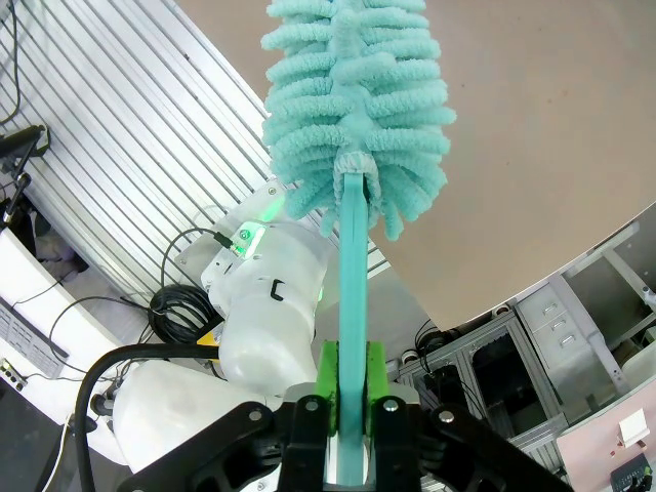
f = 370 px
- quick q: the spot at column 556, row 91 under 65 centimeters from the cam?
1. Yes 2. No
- 1. Yes
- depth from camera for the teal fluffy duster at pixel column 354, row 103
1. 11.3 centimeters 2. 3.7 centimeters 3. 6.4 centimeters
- 1. 11.3 centimeters
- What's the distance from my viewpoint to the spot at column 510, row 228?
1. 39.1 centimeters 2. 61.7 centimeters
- 1. 39.1 centimeters
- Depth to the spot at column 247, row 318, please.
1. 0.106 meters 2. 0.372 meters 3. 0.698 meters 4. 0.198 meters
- 2. 0.372 meters
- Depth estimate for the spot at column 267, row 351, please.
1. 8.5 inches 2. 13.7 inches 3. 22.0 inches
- 2. 13.7 inches
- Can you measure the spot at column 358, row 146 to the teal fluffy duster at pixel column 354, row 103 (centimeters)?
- 1.5 centimeters
